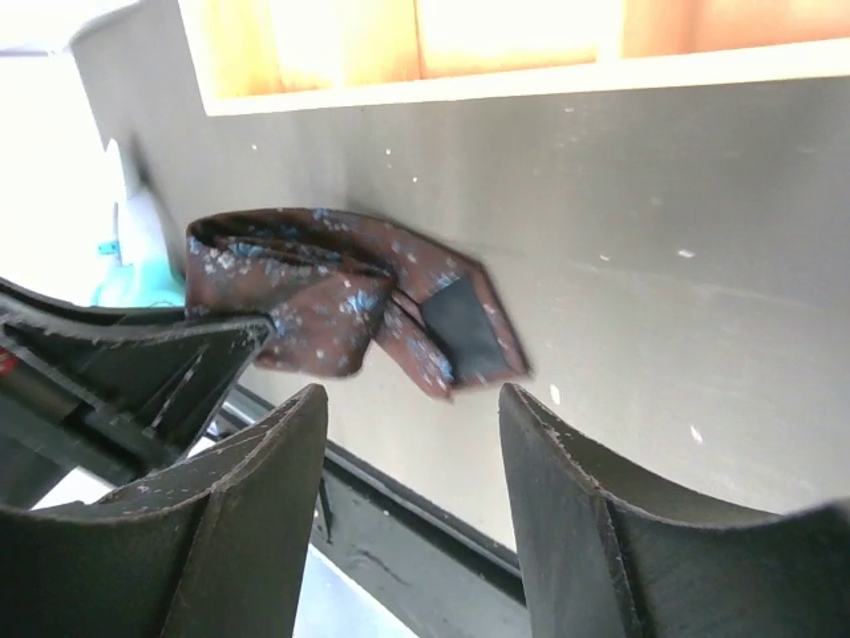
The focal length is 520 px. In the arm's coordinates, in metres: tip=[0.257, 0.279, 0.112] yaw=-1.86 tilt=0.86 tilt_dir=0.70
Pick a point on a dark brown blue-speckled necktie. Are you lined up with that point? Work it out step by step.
Dark brown blue-speckled necktie: pixel (343, 279)
Where the gripper would land if it went straight down: (582, 300)
Error right in the image ≈ -0.110 m
Error up in the image ≈ -0.010 m (measured in the arm's xy plane; from this camera angle, the point appears above the landing spot)
Image right, in the arm's axes = (cos(yaw), sin(yaw)) = (cos(-1.86), sin(-1.86)) = (-0.285, -0.958)
Image up, in the arm's axes = (-sin(yaw), cos(yaw)) = (0.958, -0.285)
Move = error right * image right + error up * image up = -0.110 * (-0.285, -0.958) + (-0.010) * (0.958, -0.285) = (0.022, 0.108) m
Goal = tip + move = (0.257, 0.279) + (0.022, 0.108) = (0.279, 0.387) m
Length of the move = sqrt(0.022^2 + 0.108^2) = 0.110 m
Lined up (within 0.02 m)? 0.110 >= 0.02, so no
